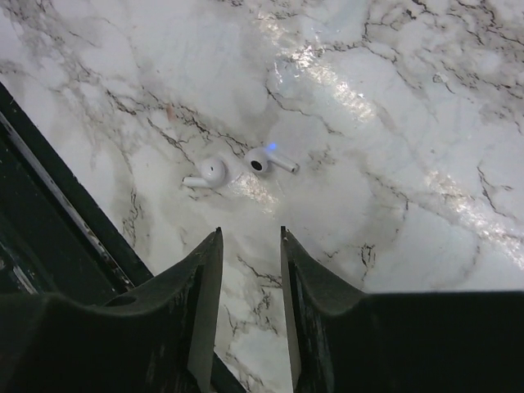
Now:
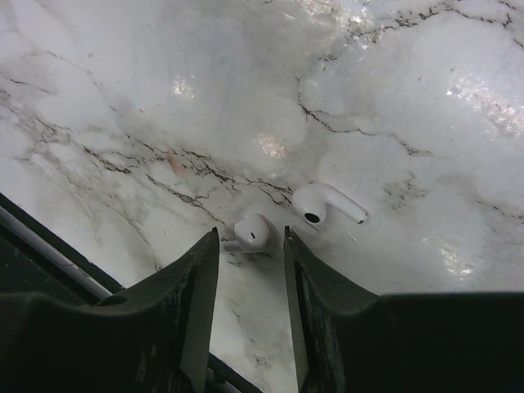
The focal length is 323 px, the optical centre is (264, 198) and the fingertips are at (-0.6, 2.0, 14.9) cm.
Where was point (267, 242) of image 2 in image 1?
[221, 183]
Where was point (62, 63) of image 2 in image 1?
[112, 28]
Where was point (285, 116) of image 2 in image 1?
[254, 93]
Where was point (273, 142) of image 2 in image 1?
[242, 109]
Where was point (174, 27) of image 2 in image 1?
[197, 21]
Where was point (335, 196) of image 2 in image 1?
[276, 155]
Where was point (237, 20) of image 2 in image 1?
[238, 26]
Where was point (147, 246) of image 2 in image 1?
[130, 174]
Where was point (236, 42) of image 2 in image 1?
[234, 38]
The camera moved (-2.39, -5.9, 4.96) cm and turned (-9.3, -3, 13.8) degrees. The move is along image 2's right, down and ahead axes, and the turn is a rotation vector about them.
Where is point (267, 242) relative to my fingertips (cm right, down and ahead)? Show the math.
Same point in image 1: (221, 183)
Lens distortion: small
With the camera's turn undone = (221, 183) rotated by (9.3, 3, -13.8) degrees = (229, 139)
Shift in y = 139 - 242 = -103 px
Pixels from centre = 139 - 198 = -59 px
Depth = (focal length × move down - pixels from centre × move ahead) / shift = (323 × (-5.9) - (-59) × 4.96) / (-103) = (-1905.7 - (-292.64)) / (-103) = -1613.06 / (-103) = 15.7 cm
Right of the camera = (x - centre x) × depth / focal length = (267 - 264) × 15.7 / 323 = 0.1 cm
Down from the camera = (y - centre y) × depth / focal length = (242 - 198) × 15.7 / 323 = 2.1 cm
From the fingertips = (right, down, depth) - fingertips = (0.1, 2.1, 15.7) - (-0.6, 2.0, 14.9) = (0.7, 0.1, 0.8) cm
Between the fingers? yes
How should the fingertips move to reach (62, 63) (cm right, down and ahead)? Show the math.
Same point in image 1: (112, 28)
Lens distortion: small
With the camera's turn undone = (112, 28) rotated by (9.3, 3, -13.8) degrees = (74, 5)
Shift in y = 5 - 63 = -58 px
Pixels from centre = 5 - 198 = -193 px
Depth = (focal length × move down - pixels from centre × move ahead) / shift = (323 × (-5.9) - (-193) × 4.96) / (-58) = (-1905.7 - (-957.28)) / (-58) = -948.42 / (-58) = 16.4 cm
Right of the camera ≈ -10.4 cm
Down from the camera ≈ -7.0 cm
From the fingertips = (right, down, depth) - fingertips = (-10.4, -7.0, 16.4) - (-0.6, 2.0, 14.9) = (-9.8, -9.0, 1.5) cm
Between the fingers? no
